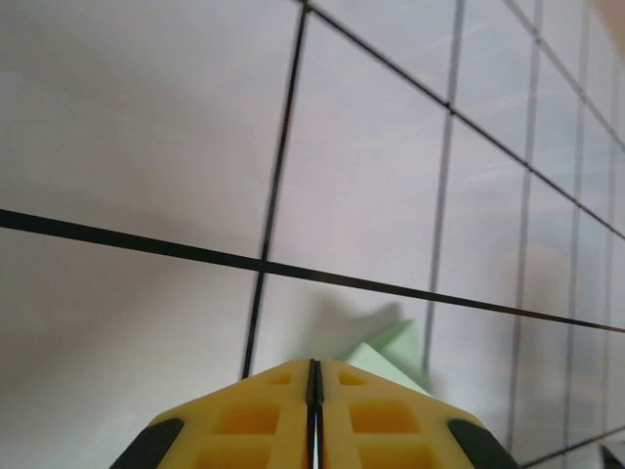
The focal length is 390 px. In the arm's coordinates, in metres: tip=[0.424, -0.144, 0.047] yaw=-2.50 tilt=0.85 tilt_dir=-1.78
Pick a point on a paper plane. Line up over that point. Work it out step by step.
Paper plane: at (391, 353)
Going straight down, the gripper lands at: (236, 348)
Offset right in the picture ≈ 0.077 m
Offset up in the picture ≈ -0.012 m
Picture right, in the arm's axes = (cos(yaw), sin(yaw)) = (cos(-2.50), sin(-2.50)) = (-0.801, -0.598)
Picture up, in the arm's axes = (-sin(yaw), cos(yaw)) = (0.598, -0.801)
Move = offset right · picture right + offset up · picture up = 0.077 · (-0.801, -0.598) + (-0.012) · (0.598, -0.801) = (-0.069, -0.036) m
New position = tip + move = (0.424, -0.144) + (-0.069, -0.036) = (0.355, -0.180) m
Length of the move = √((-0.069)² + (-0.036)²) = 0.078 m
Lined up before moving (within 0.02 m)? 0.078 ≥ 0.02, so no
